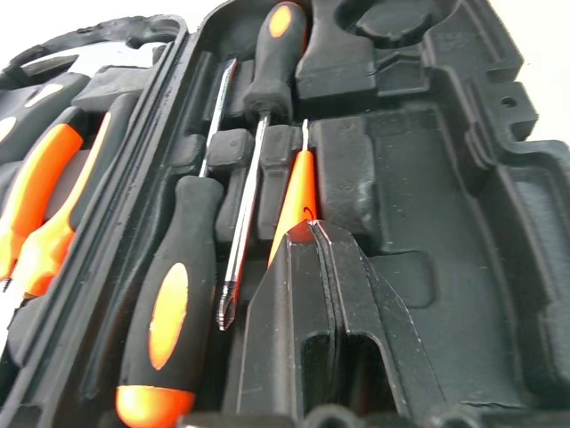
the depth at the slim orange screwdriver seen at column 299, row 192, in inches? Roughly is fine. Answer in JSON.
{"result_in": 5}
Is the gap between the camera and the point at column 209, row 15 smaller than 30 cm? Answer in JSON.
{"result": true}
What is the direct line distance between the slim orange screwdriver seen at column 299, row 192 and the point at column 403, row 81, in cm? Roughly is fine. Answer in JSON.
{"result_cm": 7}
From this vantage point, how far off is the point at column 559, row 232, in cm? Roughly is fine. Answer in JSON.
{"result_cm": 9}
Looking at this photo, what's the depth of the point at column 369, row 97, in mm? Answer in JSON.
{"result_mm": 149}
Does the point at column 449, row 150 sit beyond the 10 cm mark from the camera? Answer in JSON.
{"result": true}
